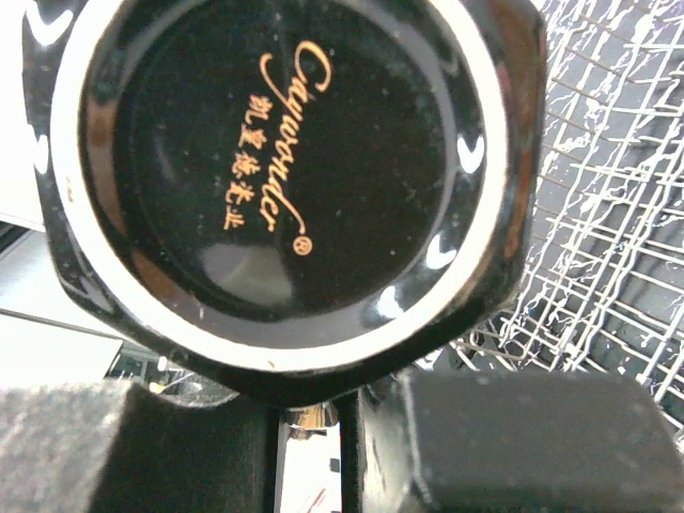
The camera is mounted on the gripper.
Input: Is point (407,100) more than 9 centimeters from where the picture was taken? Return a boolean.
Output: False
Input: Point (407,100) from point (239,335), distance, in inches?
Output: It's about 1.8 inches.
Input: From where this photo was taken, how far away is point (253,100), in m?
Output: It's roughly 0.064 meters from the lens.
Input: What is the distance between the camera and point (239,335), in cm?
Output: About 6.9 centimeters.
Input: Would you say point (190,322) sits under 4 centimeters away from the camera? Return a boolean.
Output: False
